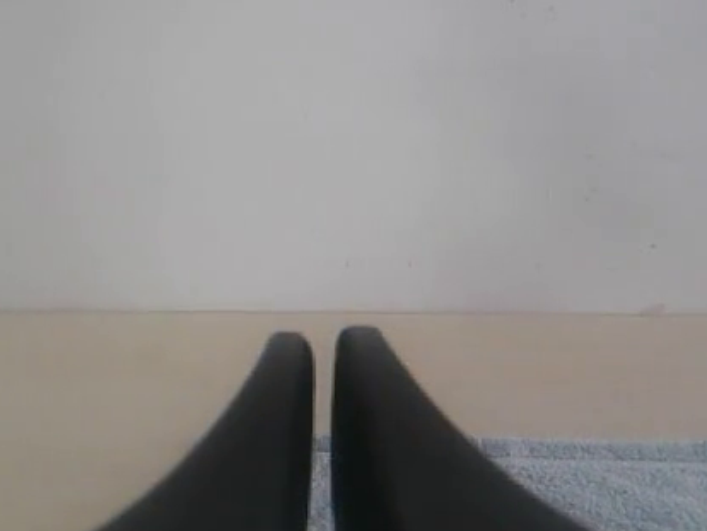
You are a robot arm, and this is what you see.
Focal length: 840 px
Of the point at (303, 415) and the point at (320, 183), which has the smaller depth? Closer: the point at (303, 415)
Between the point at (422, 294) and the point at (5, 338), how far is it? It comes to 0.344 metres.
depth of the point at (422, 294) The depth is 0.732 metres.
What's the distance from my viewpoint to the point at (137, 299)? It's 0.710 metres away.
Find the distance between the point at (137, 299) and the point at (320, 183). Close to 0.187 metres.
